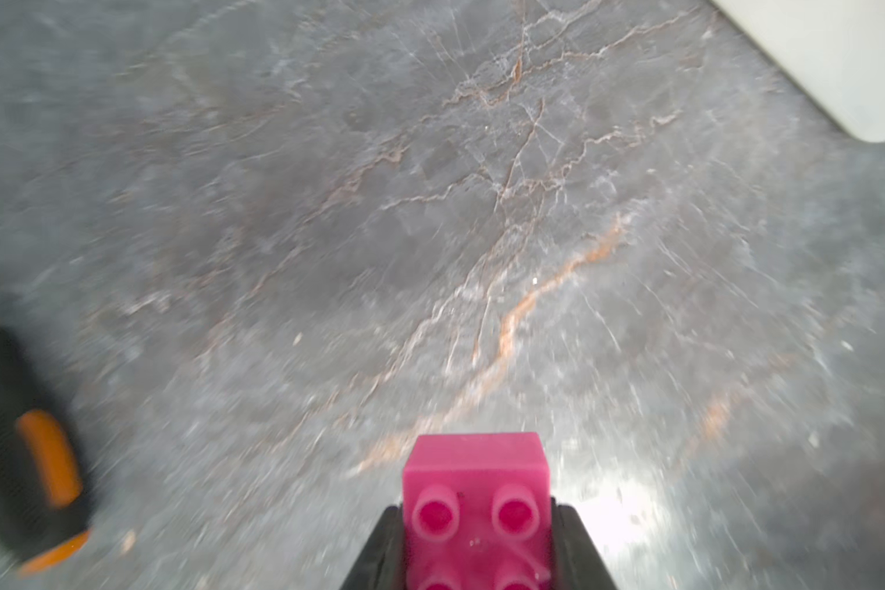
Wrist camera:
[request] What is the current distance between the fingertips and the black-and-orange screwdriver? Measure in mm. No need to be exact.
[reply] Roughly 149 millimeters.
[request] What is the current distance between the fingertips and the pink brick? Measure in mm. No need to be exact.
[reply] Roughly 23 millimeters.
